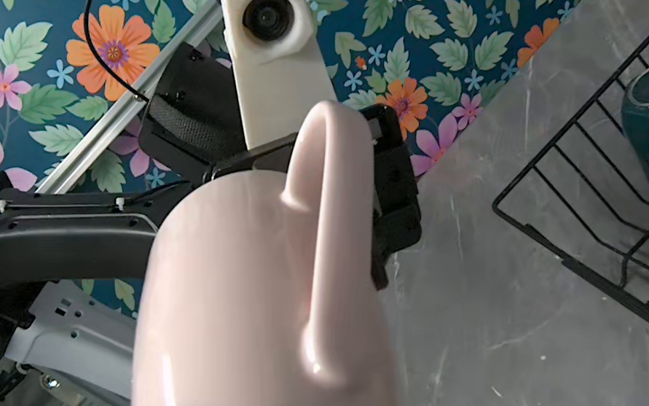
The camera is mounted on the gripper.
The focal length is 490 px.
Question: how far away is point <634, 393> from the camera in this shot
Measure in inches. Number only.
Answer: 15.1

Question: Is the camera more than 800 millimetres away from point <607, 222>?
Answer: no

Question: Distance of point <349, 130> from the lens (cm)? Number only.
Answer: 13.4

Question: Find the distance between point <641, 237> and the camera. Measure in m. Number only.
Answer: 0.453

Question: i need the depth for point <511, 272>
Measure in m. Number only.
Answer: 0.540

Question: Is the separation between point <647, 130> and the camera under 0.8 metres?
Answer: yes

